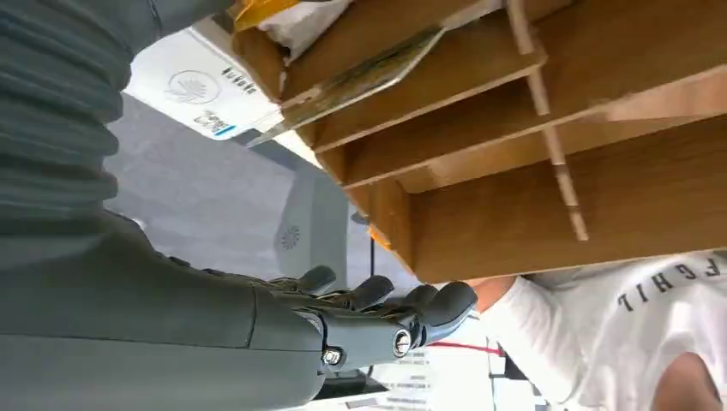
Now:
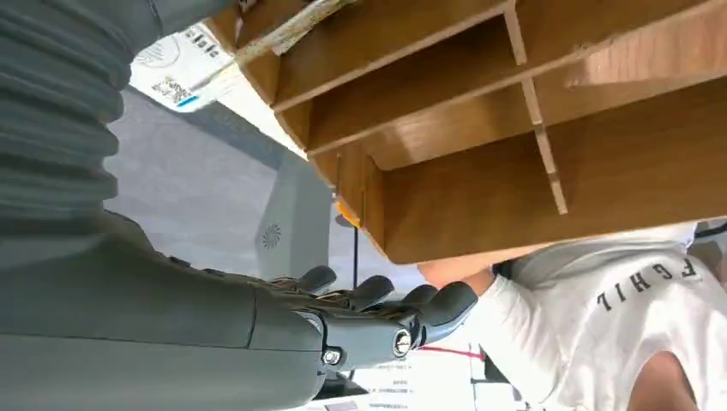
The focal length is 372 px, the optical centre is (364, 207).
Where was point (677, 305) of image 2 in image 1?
[701, 305]
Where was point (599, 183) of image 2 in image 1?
[618, 212]
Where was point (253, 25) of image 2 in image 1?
[298, 80]
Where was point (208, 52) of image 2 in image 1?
[246, 90]
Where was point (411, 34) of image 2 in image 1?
[443, 90]
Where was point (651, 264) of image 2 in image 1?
[674, 264]
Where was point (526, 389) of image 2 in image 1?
[546, 390]
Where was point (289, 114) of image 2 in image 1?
[328, 154]
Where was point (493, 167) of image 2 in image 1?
[516, 193]
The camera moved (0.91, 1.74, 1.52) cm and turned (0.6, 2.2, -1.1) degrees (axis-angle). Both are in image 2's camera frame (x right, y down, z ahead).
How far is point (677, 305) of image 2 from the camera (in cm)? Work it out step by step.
Same point in image 1: (701, 305)
Lens distortion: small
Without the rotation = (701, 305) rotated by (-0.6, -2.2, 1.1) degrees = (675, 312)
Shift in y = 312 - 305 = 7 px, too small to triangulate
Estimated depth ≈ 63.5 cm
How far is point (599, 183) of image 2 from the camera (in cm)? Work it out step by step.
Same point in image 1: (618, 212)
Lens distortion: small
Without the rotation = (618, 212) rotated by (-0.6, -2.2, 1.1) degrees = (597, 220)
Shift in y = 220 - 183 = 37 px
Pixels from centre = 220 - 207 = 13 px
Depth = (focal length · move down - pixels from centre · move ahead) / shift = (372 · 1.74 - 13 · 1.52) / 37 = (647.28 - 19.76) / 37 = 627.52 / 37 = 17.0 cm
